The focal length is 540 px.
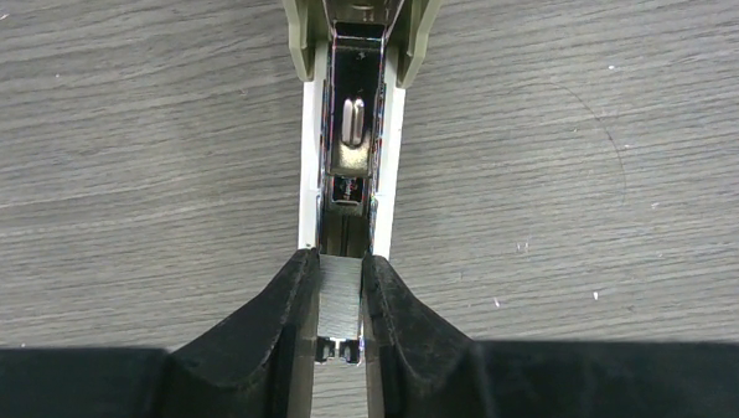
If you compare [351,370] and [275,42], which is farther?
[351,370]

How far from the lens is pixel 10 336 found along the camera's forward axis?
0.191 m

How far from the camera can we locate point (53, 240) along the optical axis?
178 millimetres

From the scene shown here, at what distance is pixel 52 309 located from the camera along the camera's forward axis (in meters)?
0.187

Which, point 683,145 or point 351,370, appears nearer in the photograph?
point 683,145

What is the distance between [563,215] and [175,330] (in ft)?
0.464

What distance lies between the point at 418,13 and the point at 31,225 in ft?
0.490

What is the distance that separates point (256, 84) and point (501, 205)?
3.46 inches

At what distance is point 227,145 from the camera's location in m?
0.169

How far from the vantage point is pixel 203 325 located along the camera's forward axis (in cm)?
19.1

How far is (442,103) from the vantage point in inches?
6.56

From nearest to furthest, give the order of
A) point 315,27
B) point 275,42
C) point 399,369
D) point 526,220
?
1. point 399,369
2. point 315,27
3. point 275,42
4. point 526,220

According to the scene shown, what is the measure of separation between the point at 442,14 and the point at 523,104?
3.8cm

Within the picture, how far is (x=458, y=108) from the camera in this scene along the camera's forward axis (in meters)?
0.167

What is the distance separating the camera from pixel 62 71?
160 millimetres

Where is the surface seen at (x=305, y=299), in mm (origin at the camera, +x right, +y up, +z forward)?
(-13, -19, 111)

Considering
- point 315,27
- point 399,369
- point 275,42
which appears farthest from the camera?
point 275,42

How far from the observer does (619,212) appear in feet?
0.592

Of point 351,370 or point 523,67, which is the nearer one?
point 523,67

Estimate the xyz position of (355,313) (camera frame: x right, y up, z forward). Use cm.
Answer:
(-0.4, -2.8, 14.4)

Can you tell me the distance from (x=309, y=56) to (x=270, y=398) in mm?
89

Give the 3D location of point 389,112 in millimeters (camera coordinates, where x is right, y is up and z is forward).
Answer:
(5, 25, 137)

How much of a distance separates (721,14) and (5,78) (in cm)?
21.7
